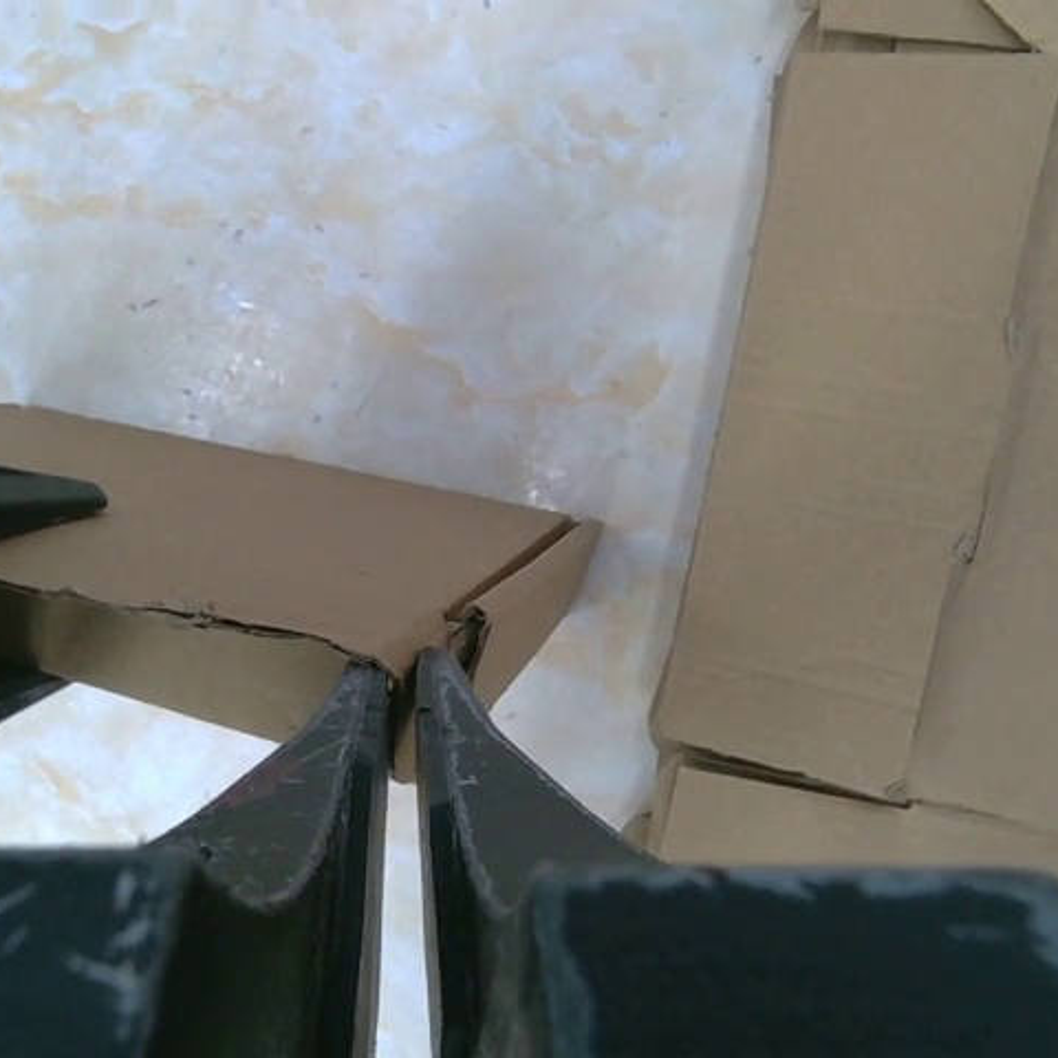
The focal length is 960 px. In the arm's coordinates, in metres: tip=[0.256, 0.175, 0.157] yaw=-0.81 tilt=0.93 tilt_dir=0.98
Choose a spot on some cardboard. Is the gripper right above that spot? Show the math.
Cardboard: pixel (263, 567)
Going straight down, the gripper lands at: (546, 618)
Gap right in the picture ≈ -0.032 m
Gap up in the picture ≈ 0.015 m
Picture right, in the arm's axes = (cos(yaw), sin(yaw)) = (cos(-0.81), sin(-0.81)) = (0.689, -0.724)
Picture up, in the arm's axes = (-sin(yaw), cos(yaw)) = (0.724, 0.689)
Move = gap right × picture right + gap up × picture up = -0.032 × (0.689, -0.724) + 0.015 × (0.724, 0.689) = (-0.011, 0.034) m
New position = tip + move = (0.256, 0.175) + (-0.011, 0.034) = (0.245, 0.209) m
Length of the move = √((-0.011)² + 0.034²) = 0.036 m
Lined up (within 0.02 m)? 0.036 ≥ 0.02, so no
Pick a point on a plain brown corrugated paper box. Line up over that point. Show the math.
Plain brown corrugated paper box: pixel (1023, 605)
Going straight down, the gripper lands at: (546, 618)
Gap right in the picture ≈ 0.119 m
Gap up in the picture ≈ 0.007 m
Picture right, in the arm's axes = (cos(yaw), sin(yaw)) = (cos(-0.81), sin(-0.81)) = (0.689, -0.724)
Picture up, in the arm's axes = (-sin(yaw), cos(yaw)) = (0.724, 0.689)
Move = gap right × picture right + gap up × picture up = 0.119 × (0.689, -0.724) + 0.007 × (0.724, 0.689) = (0.087, -0.081) m
New position = tip + move = (0.256, 0.175) + (0.087, -0.081) = (0.343, 0.094) m
Length of the move = √(0.087² + (-0.081)²) = 0.119 m
Lined up before moving (within 0.02 m)? 0.119 ≥ 0.02, so no
